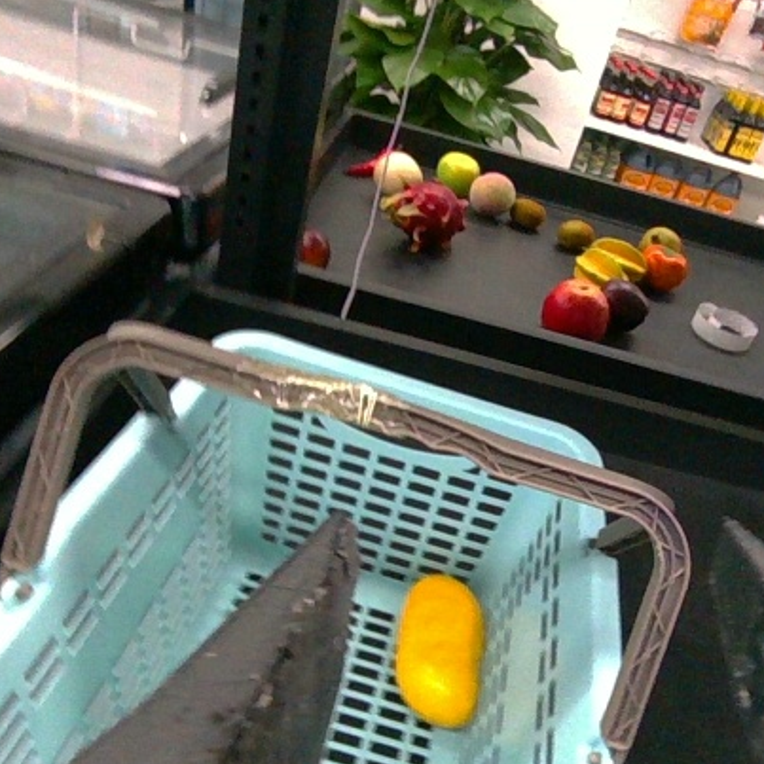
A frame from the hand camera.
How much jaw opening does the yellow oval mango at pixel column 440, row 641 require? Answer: ~0.062 m
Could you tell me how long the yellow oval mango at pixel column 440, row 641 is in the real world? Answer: ~0.110 m
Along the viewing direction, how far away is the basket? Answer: ~0.511 m
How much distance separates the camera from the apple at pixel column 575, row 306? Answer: ~1.065 m
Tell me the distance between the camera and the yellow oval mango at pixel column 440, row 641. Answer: ~0.544 m
